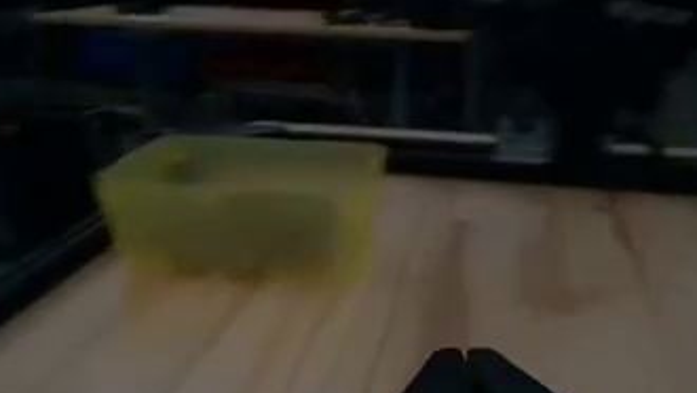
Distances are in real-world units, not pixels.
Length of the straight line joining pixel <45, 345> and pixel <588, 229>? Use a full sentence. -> The 3D distance between pixel <45, 345> and pixel <588, 229> comes to 413 millimeters.
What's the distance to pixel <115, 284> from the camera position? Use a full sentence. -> Relative to the camera, pixel <115, 284> sits at a depth of 471 millimeters.
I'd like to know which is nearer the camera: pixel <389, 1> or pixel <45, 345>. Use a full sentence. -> Comparing pixel <389, 1> with pixel <45, 345>, the nearer to the camera is pixel <45, 345>.
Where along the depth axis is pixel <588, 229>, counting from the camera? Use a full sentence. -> From the look of it, pixel <588, 229> is 562 millimeters from the camera.
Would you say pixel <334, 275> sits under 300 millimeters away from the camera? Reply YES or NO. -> NO.
